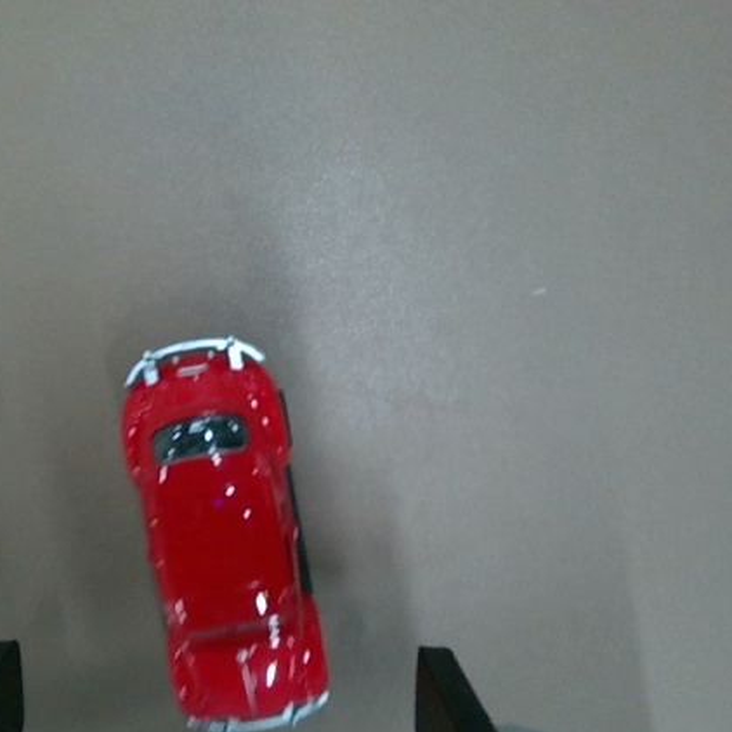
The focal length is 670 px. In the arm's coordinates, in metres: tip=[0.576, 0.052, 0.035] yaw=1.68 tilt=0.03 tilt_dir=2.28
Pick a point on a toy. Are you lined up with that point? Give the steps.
Toy: at (222, 555)
Spot straight below the gripper: (225, 660)
Offset right in the image ≈ -0.001 m
Offset up in the image ≈ 0.026 m
Image right, in the arm's axes = (cos(yaw), sin(yaw)) = (cos(1.68), sin(1.68)) = (-0.109, 0.994)
Image up, in the arm's axes = (-sin(yaw), cos(yaw)) = (-0.994, -0.109)
Move = offset right * image right + offset up * image up = -0.001 * (-0.109, 0.994) + 0.026 * (-0.994, -0.109) = (-0.026, -0.004) m
Target = tip + move = (0.576, 0.052) + (-0.026, -0.004) = (0.550, 0.048) m
Distance to move = sqrt((-0.026)^2 + (-0.004)^2) = 0.026 m
Lined up (within 0.02 m)? 0.026 >= 0.02, so no
